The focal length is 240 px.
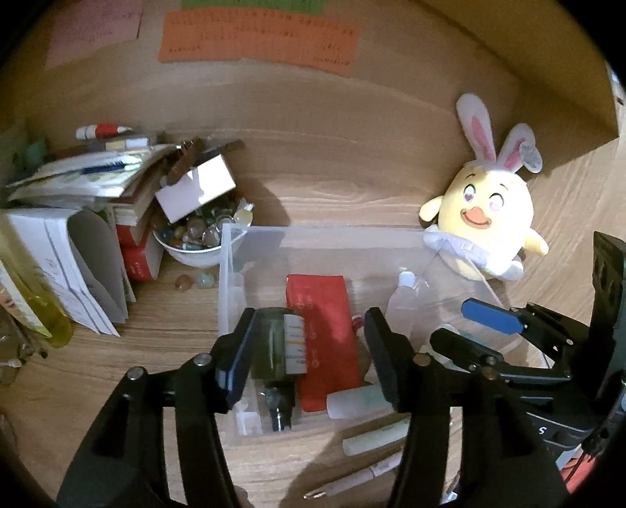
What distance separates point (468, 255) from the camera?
10.28 inches

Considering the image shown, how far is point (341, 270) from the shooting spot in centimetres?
25.8

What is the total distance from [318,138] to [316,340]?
22.1cm

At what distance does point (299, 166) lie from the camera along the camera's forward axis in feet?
0.926

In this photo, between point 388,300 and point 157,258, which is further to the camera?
point 388,300

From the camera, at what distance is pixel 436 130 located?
0.926 feet

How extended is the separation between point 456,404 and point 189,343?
20.3 cm

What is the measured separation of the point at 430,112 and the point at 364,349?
311 mm

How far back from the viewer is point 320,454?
135mm

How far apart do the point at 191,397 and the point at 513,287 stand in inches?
18.30

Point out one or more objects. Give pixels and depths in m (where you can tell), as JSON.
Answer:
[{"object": "clear plastic bin", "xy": [313, 235]}, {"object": "dark green bottle", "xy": [280, 352], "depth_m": 0.148}, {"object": "yellow chick plush", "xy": [485, 219], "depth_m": 0.257}, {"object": "red pouch", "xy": [325, 336], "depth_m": 0.196}]

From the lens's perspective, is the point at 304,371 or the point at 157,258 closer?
the point at 304,371

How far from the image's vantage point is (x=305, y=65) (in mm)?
197

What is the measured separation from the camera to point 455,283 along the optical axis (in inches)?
9.94

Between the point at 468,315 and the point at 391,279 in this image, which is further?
the point at 391,279

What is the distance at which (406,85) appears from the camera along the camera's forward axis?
0.758 ft

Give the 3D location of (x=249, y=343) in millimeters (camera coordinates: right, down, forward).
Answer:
(-27, 39, 95)

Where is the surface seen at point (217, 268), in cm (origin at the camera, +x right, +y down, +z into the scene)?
(-10.0, 1.7, 24.1)
